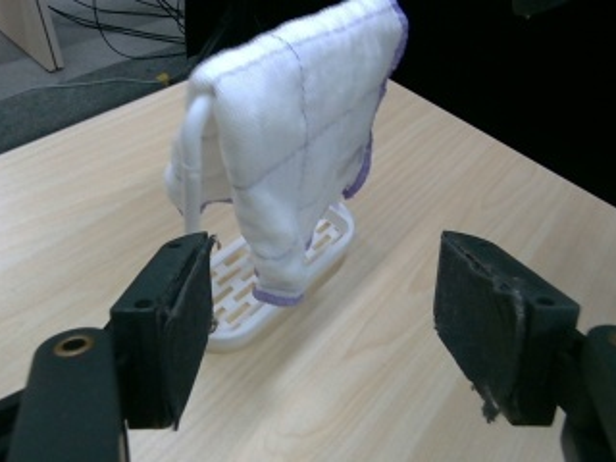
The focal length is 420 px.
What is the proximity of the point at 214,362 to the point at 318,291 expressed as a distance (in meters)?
0.098

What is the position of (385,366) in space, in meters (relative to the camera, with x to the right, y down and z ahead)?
(0.056, 0.098, 0.303)

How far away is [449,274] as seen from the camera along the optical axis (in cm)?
9.5

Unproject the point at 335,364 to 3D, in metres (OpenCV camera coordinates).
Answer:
(0.019, 0.095, 0.296)

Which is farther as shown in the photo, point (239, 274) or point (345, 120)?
point (239, 274)

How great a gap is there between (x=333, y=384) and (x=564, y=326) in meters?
0.238

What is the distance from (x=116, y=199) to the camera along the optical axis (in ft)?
1.164

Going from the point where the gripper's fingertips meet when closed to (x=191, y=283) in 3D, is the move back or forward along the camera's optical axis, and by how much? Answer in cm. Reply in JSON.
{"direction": "back", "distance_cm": 3.1}

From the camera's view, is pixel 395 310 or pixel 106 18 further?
pixel 106 18

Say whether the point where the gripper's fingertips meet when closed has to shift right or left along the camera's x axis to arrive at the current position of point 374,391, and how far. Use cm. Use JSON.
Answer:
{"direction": "right", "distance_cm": 4.0}

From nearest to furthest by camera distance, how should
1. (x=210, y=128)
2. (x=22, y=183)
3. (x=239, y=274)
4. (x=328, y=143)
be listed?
(x=210, y=128), (x=328, y=143), (x=239, y=274), (x=22, y=183)

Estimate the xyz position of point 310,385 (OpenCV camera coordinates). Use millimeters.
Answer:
(2, 105, 283)

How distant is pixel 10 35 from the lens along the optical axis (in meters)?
1.522

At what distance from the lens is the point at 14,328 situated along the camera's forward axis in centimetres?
26.9

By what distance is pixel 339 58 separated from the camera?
0.188 m

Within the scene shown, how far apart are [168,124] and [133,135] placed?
3.8 cm

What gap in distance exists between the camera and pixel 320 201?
234mm

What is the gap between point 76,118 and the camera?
52.71 inches

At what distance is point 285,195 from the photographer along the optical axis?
190mm

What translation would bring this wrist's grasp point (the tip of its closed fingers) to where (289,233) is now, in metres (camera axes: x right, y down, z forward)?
(-0.014, -0.006, 0.080)

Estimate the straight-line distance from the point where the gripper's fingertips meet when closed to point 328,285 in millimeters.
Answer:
227

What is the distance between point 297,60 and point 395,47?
83 millimetres

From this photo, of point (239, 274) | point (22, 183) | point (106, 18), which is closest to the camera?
point (239, 274)

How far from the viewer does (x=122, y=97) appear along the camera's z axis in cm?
145.0

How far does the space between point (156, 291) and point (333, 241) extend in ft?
0.917

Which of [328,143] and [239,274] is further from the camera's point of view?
[239,274]

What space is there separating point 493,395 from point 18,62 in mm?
1878
